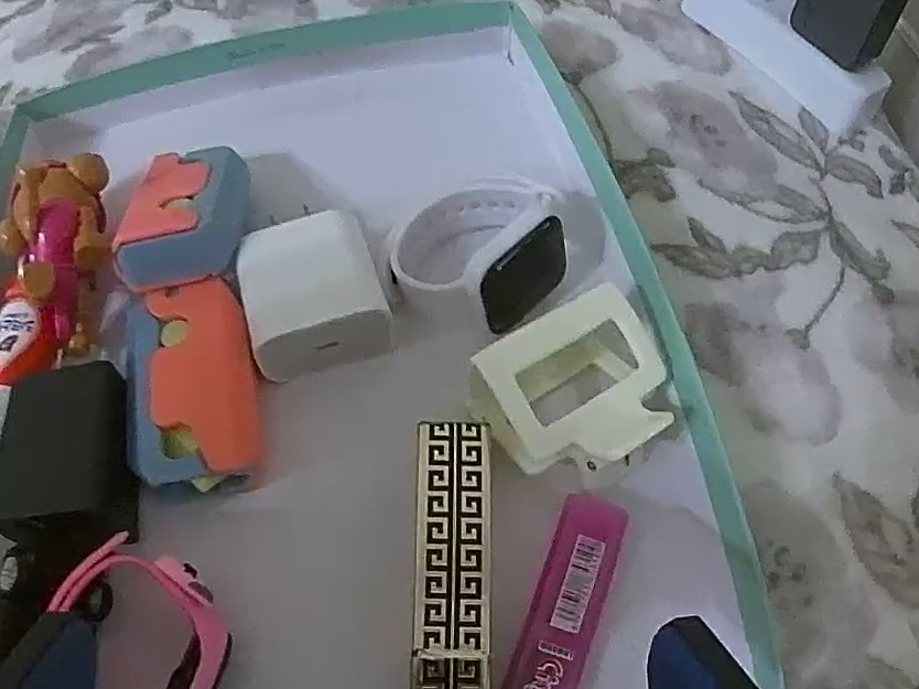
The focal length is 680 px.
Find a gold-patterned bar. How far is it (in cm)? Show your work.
Location: (452, 559)
Endpoints: (415, 568), (490, 568)
Size in the image = 490 - 415 = 75 px
True size ≈ 2.0 cm
Depth = focal length · true size / size in the image = 680 · 2.0 / 75 = 18.1 cm
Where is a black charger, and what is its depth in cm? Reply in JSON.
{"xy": [61, 454], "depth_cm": 18.3}
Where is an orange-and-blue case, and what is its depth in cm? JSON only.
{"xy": [190, 329], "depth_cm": 20.3}
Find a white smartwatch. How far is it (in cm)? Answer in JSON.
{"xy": [508, 257], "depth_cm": 19.0}
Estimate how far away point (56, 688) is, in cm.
9.3
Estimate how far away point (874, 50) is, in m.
0.221
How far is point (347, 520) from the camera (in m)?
0.196
